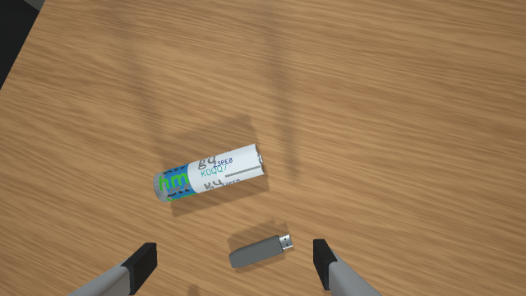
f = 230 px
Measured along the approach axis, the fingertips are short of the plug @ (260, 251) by 2.5 centimeters.
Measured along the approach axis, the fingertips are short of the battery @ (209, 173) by 2.7 centimeters.
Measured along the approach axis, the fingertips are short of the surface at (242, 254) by 2.6 centimeters.
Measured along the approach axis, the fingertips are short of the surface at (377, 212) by 2.8 centimeters.
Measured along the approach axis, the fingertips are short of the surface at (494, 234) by 1.6 centimeters.
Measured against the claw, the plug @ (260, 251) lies right.
